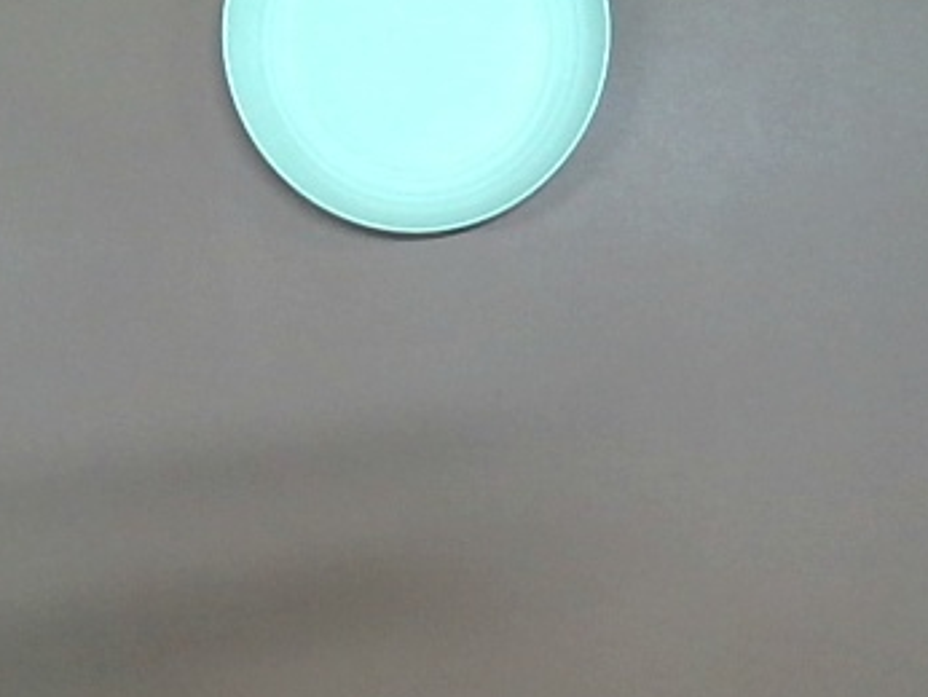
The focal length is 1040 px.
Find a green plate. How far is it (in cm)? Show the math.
Pixel: (417, 30)
Edge pixels: (221, 32), (610, 32)
Size in pixels = 610 - 221 = 389 px
Physical size ≈ 22.6 cm
Depth = focal length · physical size / size in pixels = 1040 · 22.6 / 389 = 60.4 cm
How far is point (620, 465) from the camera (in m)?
0.650
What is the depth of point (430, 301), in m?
0.638
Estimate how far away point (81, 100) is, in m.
0.627
